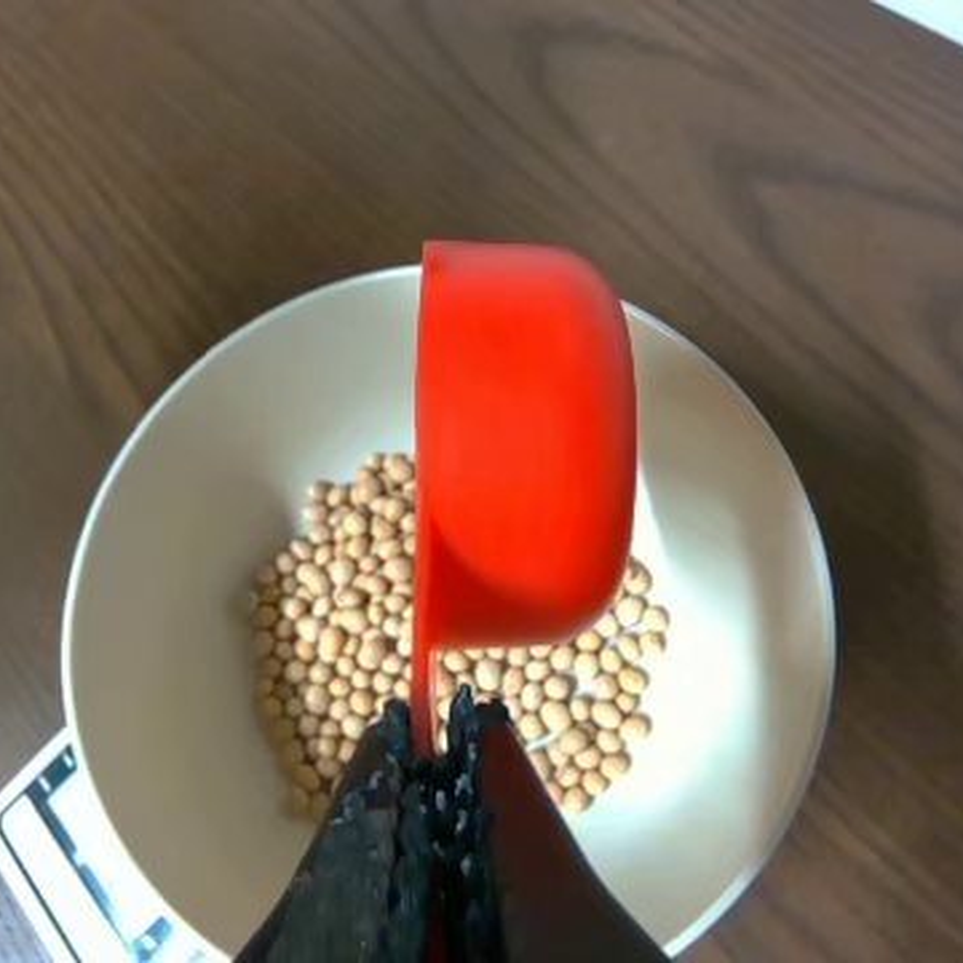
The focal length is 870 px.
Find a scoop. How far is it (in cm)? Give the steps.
Pixel: (522, 365)
Endpoints: (417, 497), (631, 499)
Size in the image = √((631 - 417)² + (499 - 497)²) = 214 px
True size ≈ 2.4 cm
Distance from the camera = focal length · true size / size in the image = 870 · 2.4 / 214 = 9.8 cm
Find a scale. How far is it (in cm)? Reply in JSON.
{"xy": [89, 905], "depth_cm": 25.7}
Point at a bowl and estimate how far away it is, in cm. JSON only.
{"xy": [292, 402], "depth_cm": 24.2}
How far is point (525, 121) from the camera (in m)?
0.36
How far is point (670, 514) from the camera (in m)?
0.22
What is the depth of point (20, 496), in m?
0.33
